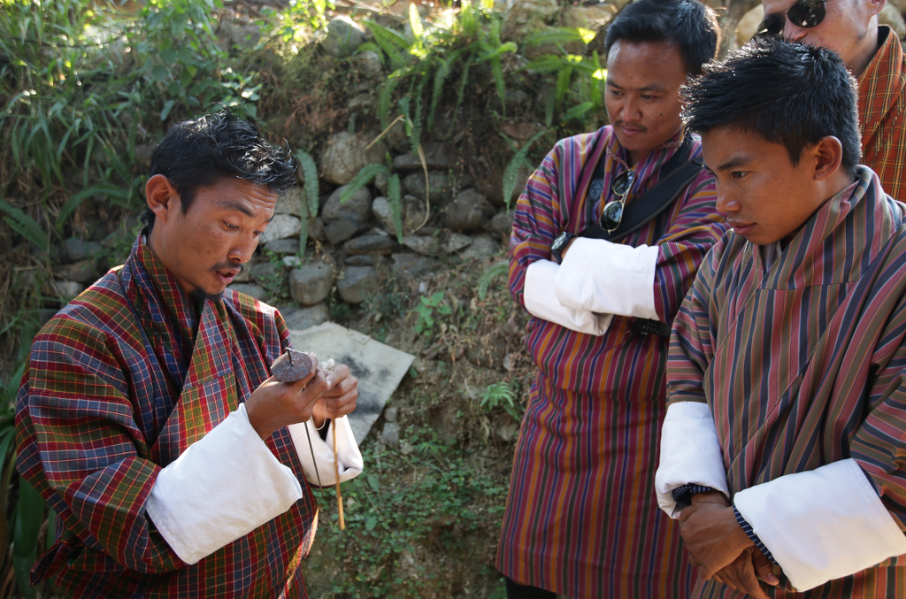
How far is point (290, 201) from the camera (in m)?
4.410
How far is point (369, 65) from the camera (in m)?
4.547
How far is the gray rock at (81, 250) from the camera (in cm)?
454.3
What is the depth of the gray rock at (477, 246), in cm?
425.8
